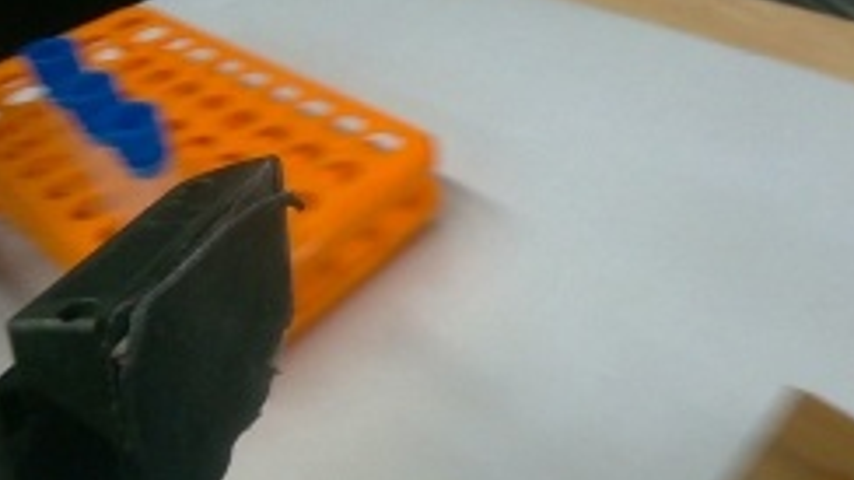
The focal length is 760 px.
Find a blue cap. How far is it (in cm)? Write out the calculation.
Location: (131, 131)
Edge pixels: (113, 108), (165, 160)
Span in pixels = √((165 − 113)² + (160 − 108)²) = 74 px
Actual span ≈ 2.0 cm
Depth = focal length × actual span ÷ span in pixels = 760 × 2.0 ÷ 74 = 20.5 cm
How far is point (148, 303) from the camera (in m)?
0.062
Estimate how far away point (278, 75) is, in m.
0.358
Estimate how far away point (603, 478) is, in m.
0.241
